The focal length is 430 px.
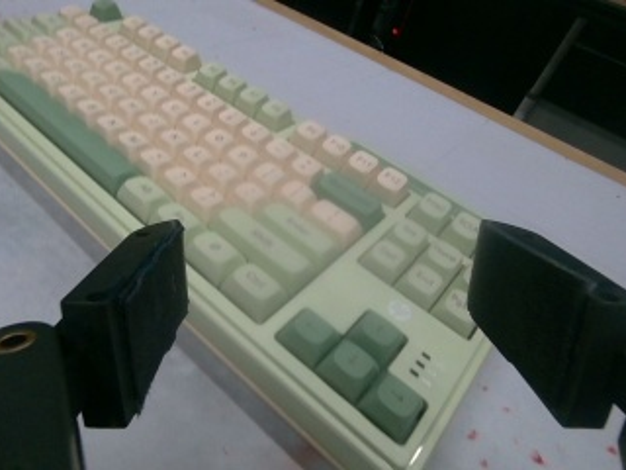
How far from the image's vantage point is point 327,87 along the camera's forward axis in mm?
398

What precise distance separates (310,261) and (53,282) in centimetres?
11.0

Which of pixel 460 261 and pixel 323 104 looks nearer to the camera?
pixel 460 261

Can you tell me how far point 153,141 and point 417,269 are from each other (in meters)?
0.151

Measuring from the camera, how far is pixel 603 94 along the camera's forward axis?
1.399 meters

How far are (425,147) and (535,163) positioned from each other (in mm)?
108

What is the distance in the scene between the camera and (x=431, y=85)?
518 millimetres

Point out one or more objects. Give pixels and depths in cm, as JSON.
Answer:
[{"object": "arrow keys", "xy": [355, 369], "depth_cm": 15.0}]

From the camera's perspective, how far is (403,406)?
0.472ft

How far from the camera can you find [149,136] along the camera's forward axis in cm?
22.6

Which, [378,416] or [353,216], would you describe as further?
[353,216]

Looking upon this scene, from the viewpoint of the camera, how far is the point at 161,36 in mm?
295

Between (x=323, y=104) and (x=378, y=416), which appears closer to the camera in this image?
(x=378, y=416)

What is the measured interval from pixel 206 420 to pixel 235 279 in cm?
5.3

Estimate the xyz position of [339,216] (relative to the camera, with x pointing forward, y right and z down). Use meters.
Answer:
(0.206, 0.012, -0.009)

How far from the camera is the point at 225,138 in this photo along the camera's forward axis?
0.763 ft

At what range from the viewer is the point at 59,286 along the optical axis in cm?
17.6

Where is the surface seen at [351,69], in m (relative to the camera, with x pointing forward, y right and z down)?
(0.445, 0.039, -0.173)
